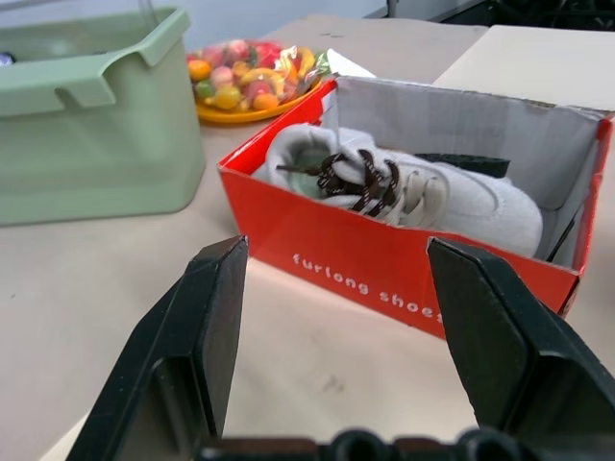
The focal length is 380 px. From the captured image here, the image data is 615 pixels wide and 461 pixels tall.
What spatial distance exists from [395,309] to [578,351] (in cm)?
16.5

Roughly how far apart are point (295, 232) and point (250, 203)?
3.4 centimetres

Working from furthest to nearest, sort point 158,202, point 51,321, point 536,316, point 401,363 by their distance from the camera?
point 158,202, point 51,321, point 401,363, point 536,316

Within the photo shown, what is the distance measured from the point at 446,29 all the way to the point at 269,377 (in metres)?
0.67

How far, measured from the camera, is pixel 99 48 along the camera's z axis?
0.34m

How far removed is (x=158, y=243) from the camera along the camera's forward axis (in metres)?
0.31

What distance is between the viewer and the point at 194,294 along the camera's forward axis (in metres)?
0.07

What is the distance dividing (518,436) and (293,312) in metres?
0.18

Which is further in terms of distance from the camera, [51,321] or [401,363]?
[51,321]

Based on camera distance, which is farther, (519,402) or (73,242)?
(73,242)

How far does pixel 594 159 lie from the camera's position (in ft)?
0.73

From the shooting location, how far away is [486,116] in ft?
0.88

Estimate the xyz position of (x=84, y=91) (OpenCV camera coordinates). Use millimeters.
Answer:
(-137, -86, 233)

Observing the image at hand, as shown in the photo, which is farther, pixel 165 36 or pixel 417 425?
pixel 165 36

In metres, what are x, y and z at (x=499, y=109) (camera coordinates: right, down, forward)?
(0.133, -0.084, 0.260)

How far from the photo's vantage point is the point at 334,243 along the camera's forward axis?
8.43 inches

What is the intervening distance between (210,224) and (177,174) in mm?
52

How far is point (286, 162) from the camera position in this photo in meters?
0.23

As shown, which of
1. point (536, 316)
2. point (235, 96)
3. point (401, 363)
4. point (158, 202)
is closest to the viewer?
point (536, 316)

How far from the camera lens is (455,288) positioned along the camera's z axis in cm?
8.7

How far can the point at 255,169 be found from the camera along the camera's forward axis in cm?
25.4

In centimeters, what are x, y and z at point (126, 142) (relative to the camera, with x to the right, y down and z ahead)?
(-13.3, -6.5, 27.9)

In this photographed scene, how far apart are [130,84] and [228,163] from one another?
94 mm
